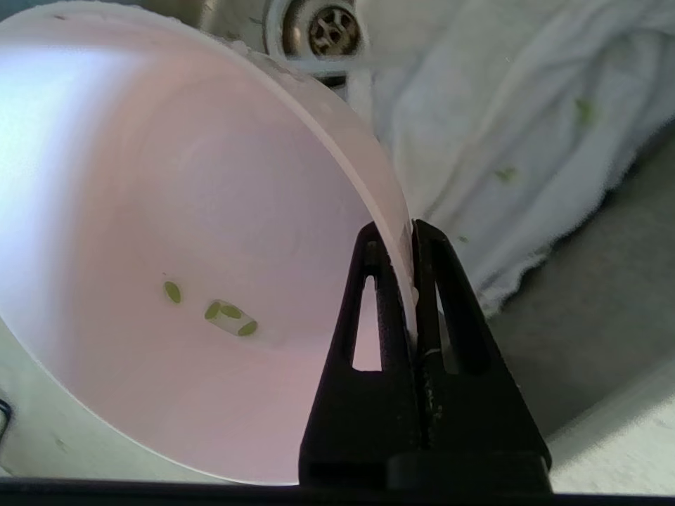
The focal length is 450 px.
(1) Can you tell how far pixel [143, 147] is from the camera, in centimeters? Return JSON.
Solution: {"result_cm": 18.7}
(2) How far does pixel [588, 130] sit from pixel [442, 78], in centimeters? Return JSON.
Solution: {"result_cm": 11.3}
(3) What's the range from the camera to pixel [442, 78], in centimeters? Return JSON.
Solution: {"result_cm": 34.4}
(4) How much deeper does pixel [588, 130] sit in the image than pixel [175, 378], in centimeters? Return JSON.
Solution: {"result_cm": 11.7}
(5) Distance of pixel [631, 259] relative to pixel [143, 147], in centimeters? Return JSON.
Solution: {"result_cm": 34.4}
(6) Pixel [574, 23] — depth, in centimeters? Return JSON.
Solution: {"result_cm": 28.6}
